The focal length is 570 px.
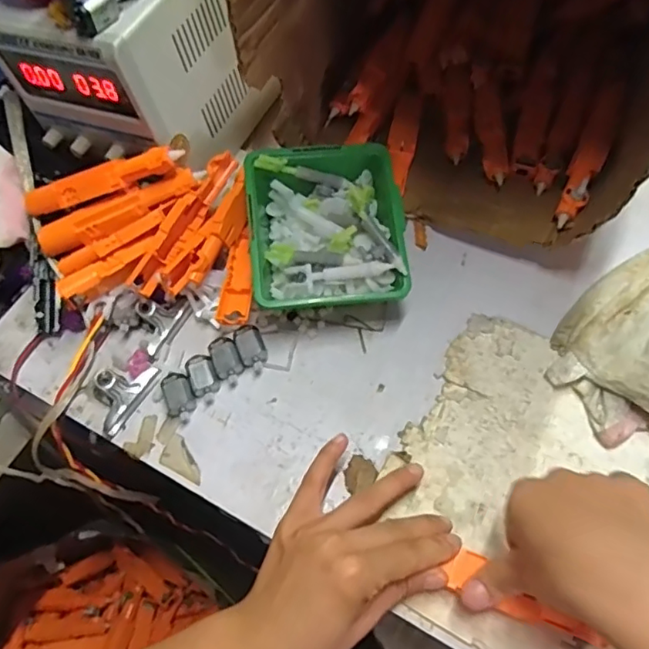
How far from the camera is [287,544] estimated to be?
325 mm

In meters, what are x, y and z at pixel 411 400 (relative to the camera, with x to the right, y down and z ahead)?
(0.061, 0.053, 0.401)

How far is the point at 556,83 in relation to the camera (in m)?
0.479

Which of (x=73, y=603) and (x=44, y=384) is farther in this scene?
(x=73, y=603)

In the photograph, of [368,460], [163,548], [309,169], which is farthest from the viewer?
[163,548]

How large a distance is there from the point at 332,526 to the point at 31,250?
29.6 centimetres

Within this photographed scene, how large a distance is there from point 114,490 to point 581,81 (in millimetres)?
529

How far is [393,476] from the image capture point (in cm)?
35.7

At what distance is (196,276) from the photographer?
0.413m

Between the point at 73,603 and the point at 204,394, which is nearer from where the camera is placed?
the point at 204,394

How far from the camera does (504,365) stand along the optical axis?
411 mm

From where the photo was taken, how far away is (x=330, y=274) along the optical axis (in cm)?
40.1

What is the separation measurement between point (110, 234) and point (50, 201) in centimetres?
5.2

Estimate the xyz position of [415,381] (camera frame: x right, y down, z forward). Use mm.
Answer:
(65, 41, 407)

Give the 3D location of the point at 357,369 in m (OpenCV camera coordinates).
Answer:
(0.024, 0.033, 0.415)

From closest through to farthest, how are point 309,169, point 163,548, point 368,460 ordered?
1. point 368,460
2. point 309,169
3. point 163,548

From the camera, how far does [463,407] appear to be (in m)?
0.398

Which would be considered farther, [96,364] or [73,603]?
[73,603]

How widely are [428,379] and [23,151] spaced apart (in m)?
0.350

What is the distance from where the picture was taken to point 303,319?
1.408 feet

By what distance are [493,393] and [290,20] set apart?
0.310m

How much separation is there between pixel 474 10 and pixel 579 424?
36.0cm

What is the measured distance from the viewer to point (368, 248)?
0.403 m
